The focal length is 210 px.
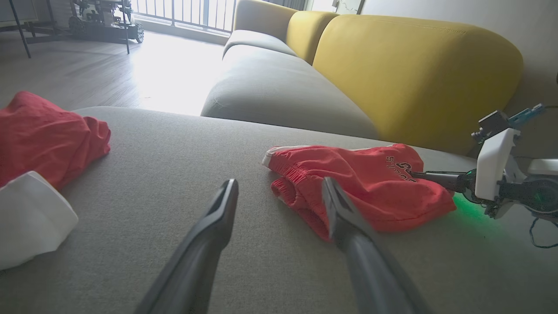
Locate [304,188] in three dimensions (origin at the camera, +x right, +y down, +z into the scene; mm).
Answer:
(26, 23, 220)

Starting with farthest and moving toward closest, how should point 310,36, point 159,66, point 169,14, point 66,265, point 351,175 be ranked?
1. point 169,14
2. point 159,66
3. point 310,36
4. point 351,175
5. point 66,265

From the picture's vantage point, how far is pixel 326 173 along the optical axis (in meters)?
0.230

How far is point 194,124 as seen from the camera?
374 millimetres

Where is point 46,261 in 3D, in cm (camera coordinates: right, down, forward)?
(-18.0, 7.3, 15.4)

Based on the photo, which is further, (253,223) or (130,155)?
(130,155)

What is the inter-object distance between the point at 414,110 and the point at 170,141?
677mm

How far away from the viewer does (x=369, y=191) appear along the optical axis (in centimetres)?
24.9

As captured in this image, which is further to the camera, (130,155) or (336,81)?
(336,81)

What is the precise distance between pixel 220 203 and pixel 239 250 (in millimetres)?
126

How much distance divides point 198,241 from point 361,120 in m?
0.723

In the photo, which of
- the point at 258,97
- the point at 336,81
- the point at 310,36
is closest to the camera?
the point at 258,97

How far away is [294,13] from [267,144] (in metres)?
2.597

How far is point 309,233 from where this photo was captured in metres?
0.225

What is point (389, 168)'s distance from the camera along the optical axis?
1.053 ft

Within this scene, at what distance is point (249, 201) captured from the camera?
0.244 metres

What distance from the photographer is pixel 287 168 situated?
248 mm

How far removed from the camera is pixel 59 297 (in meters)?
0.140

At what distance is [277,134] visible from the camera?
39.7cm

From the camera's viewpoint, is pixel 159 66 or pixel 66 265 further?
pixel 159 66

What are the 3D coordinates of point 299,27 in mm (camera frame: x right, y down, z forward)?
(184, -1279, 1932)

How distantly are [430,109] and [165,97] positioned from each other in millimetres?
1396

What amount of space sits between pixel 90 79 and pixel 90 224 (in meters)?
1.658
